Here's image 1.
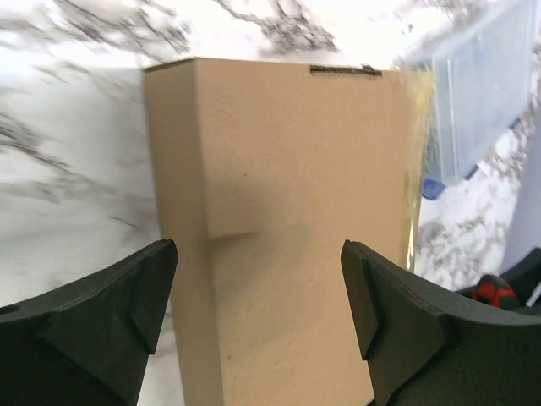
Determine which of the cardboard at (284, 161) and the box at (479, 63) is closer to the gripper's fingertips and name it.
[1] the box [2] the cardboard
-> [2] the cardboard
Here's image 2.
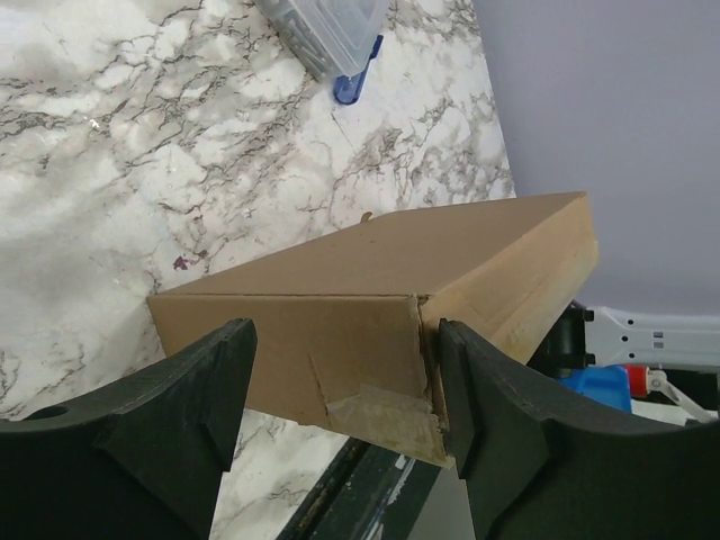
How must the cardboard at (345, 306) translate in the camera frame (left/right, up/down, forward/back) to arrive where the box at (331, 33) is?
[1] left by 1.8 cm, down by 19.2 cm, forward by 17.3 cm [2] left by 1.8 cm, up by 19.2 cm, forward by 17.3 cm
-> [2] left by 1.8 cm, up by 19.2 cm, forward by 17.3 cm
